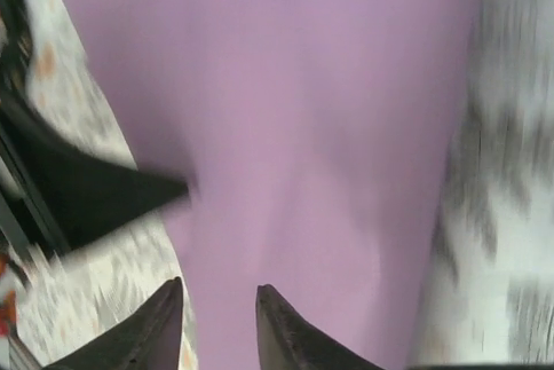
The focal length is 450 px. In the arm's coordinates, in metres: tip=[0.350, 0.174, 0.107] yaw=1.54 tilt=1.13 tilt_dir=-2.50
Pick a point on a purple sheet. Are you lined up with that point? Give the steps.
Purple sheet: pixel (298, 87)
Spot straight below the gripper: (382, 267)
Gap right in the image ≈ -0.050 m
Gap up in the image ≈ 0.089 m
Image right, in the arm's axes = (cos(yaw), sin(yaw)) = (cos(1.54), sin(1.54)) = (0.031, 1.000)
Image up, in the arm's axes = (-sin(yaw), cos(yaw)) = (-1.000, 0.031)
Move = gap right × image right + gap up × image up = -0.050 × (0.031, 1.000) + 0.089 × (-1.000, 0.031) = (-0.091, -0.047) m
Goal = tip + move = (0.350, 0.174) + (-0.091, -0.047) = (0.259, 0.127) m
Distance to move = √((-0.091)² + (-0.047)²) = 0.102 m
Lined up (within 0.02 m)? 0.102 ≥ 0.02, so no
